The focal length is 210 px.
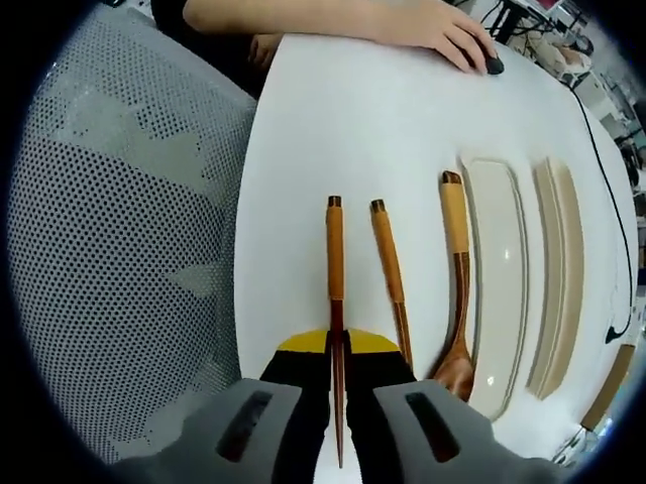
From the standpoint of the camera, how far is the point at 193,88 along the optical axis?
10.2 centimetres

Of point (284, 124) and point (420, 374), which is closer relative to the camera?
point (420, 374)

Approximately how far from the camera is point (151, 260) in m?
0.098

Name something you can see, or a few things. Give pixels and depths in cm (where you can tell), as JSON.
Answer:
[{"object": "wooden spoon", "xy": [462, 292], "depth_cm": 11.4}, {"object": "wooden-handled utensil", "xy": [334, 303], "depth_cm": 12.2}, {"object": "mouse", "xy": [494, 66]}, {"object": "white counter", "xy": [343, 121], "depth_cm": 14.1}, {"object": "cream case tray", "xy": [497, 292], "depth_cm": 11.8}]

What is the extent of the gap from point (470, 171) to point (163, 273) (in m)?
0.228

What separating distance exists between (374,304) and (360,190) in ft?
0.234

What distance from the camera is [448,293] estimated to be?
121 millimetres

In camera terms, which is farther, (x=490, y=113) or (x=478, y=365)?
(x=490, y=113)

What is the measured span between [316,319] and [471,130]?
18.9 cm

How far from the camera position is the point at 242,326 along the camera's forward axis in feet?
0.408

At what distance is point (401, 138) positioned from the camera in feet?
0.449

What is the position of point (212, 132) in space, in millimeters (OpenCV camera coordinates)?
(-94, -79, 131)

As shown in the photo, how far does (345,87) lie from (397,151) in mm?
74

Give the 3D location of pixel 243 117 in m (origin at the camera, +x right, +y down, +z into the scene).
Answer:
(-0.078, -0.101, 0.151)

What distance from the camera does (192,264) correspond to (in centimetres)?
12.8

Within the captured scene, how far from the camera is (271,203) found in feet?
0.441

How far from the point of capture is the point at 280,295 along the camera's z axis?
0.414 feet
